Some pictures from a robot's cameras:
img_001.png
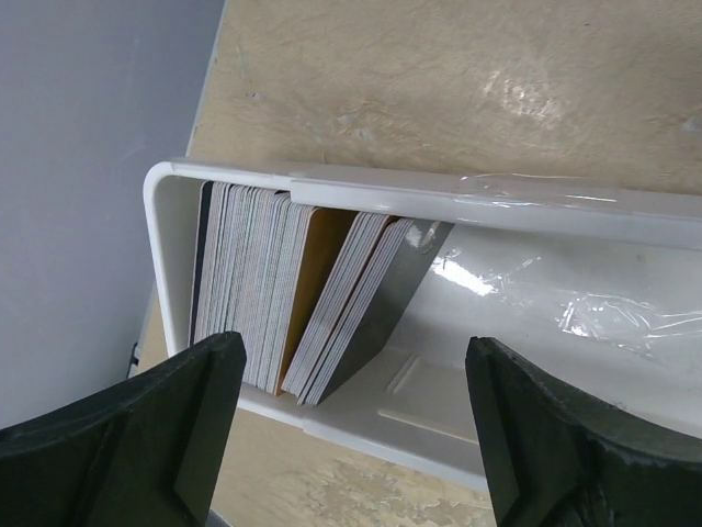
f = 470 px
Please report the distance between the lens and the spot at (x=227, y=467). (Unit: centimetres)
Along the camera's viewing axis, the spot at (x=227, y=467) is 31.9 cm out.

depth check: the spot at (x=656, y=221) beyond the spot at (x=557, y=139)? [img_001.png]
No

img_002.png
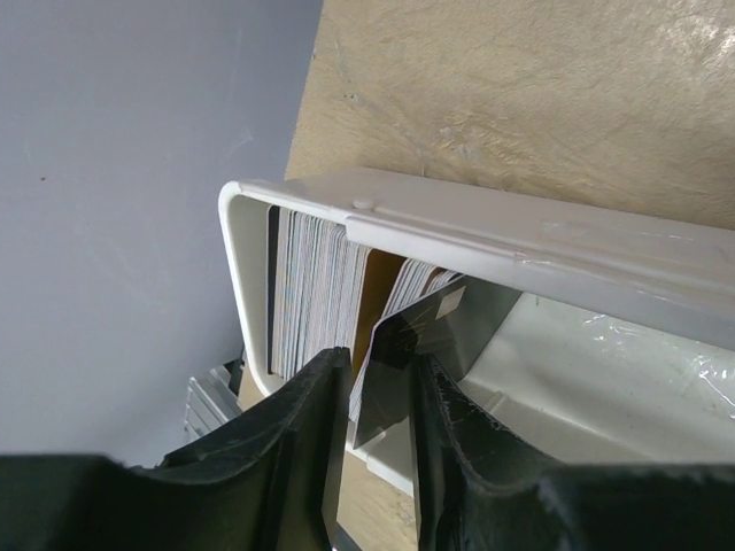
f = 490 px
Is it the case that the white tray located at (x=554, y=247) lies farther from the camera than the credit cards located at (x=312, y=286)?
No

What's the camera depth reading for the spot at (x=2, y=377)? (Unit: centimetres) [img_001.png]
Along the camera's viewing axis, the spot at (x=2, y=377) is 30.6 cm out.

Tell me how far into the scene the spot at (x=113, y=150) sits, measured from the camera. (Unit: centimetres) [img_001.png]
Seen from the camera, the spot at (x=113, y=150) lies at a depth of 26.9 cm.

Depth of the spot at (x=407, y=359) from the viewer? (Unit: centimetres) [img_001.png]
The spot at (x=407, y=359) is at a depth of 21.3 cm.

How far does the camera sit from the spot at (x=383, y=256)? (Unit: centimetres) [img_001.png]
The spot at (x=383, y=256) lies at roughly 14.7 cm from the camera.

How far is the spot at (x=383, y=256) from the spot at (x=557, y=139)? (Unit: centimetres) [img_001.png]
Straight-line distance, the spot at (x=383, y=256) to the spot at (x=557, y=139): 7.9 cm.

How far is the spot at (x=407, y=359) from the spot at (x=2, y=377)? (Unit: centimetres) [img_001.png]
A straight line from the spot at (x=407, y=359) to the spot at (x=2, y=377) would be 26.3 cm long.

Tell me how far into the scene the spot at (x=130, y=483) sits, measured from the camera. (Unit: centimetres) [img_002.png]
As far as I can tell, the spot at (x=130, y=483) is 3.6 cm from the camera.

